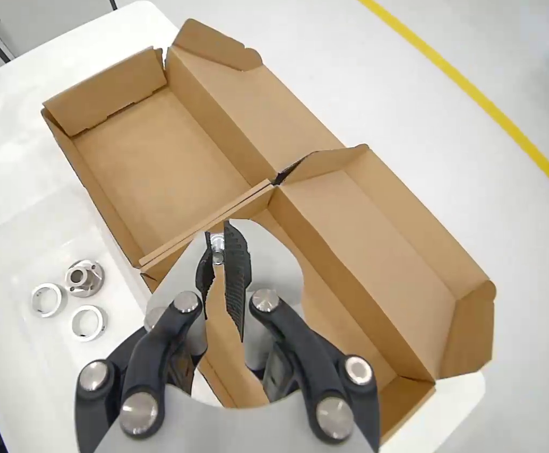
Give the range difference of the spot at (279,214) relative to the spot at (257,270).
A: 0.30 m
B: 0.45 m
A: 0.30 m
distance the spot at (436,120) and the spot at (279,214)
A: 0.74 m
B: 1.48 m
B: 1.48 m
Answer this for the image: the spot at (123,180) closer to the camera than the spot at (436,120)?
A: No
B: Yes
B: Yes
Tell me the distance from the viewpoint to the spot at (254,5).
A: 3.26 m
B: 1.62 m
B: 1.62 m
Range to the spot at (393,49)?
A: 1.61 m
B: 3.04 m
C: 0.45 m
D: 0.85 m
A: 1.61 m
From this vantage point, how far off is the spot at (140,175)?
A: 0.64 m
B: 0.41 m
B: 0.41 m
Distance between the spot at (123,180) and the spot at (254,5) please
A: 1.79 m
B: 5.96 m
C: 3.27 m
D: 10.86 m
A: 1.79 m
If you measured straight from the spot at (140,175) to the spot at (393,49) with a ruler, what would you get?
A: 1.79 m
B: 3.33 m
A: 1.79 m
